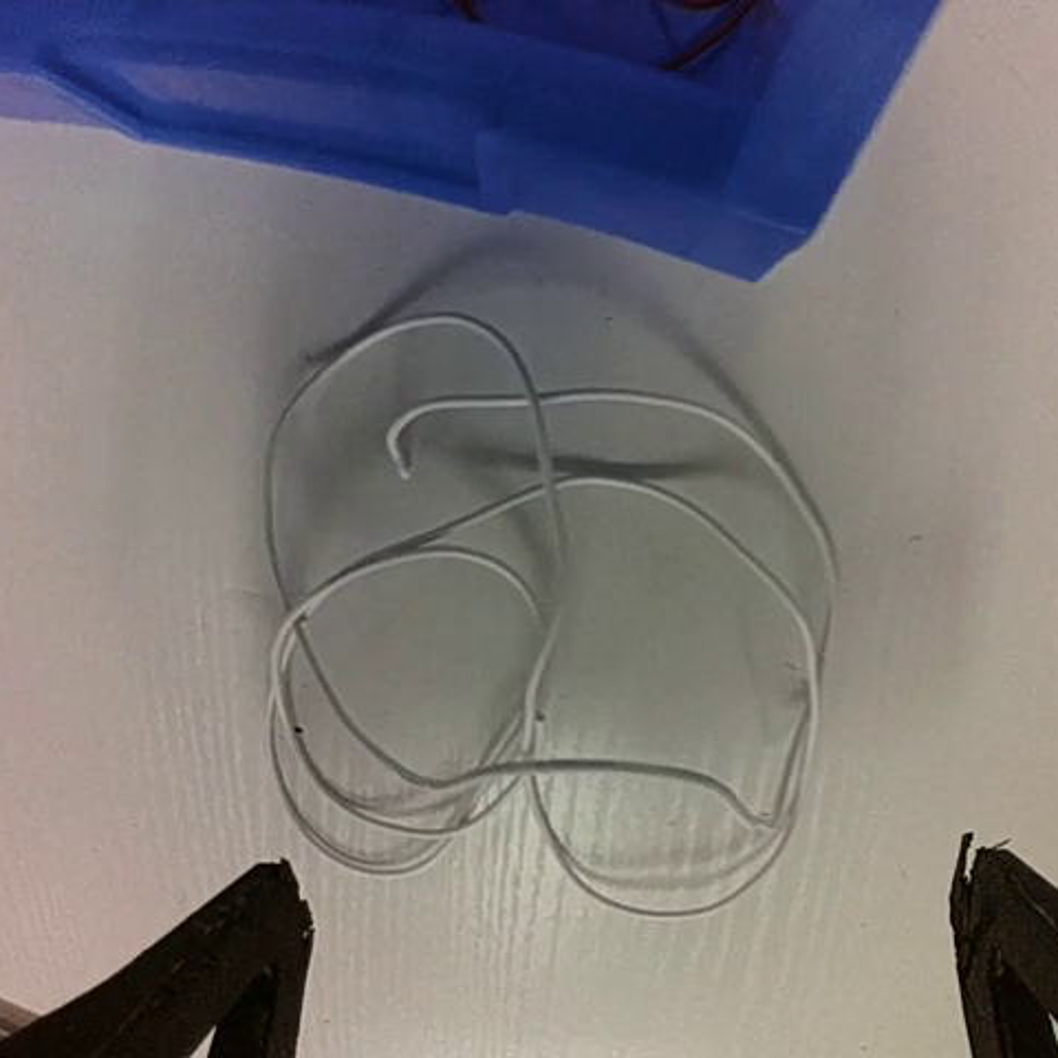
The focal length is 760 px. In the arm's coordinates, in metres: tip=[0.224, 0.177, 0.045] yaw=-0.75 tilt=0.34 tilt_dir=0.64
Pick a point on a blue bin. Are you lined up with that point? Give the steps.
Blue bin: pixel (538, 109)
Spot straight below the gripper: (610, 762)
Error right in the picture ≈ -0.009 m
Error up in the picture ≈ 0.101 m
Picture right, in the arm's axes = (cos(yaw), sin(yaw)) = (cos(-0.75), sin(-0.75)) = (0.732, -0.682)
Picture up, in the arm's axes = (-sin(yaw), cos(yaw)) = (0.682, 0.732)
Move = error right × picture right + error up × picture up = -0.009 × (0.732, -0.682) + 0.101 × (0.682, 0.732) = (0.062, 0.080) m
Target = tip + move = (0.224, 0.177) + (0.062, 0.080) = (0.286, 0.257) m
Distance to move = √(0.062² + 0.080²) = 0.101 m
Lined up (within 0.02 m)? 0.101 ≥ 0.02, so no
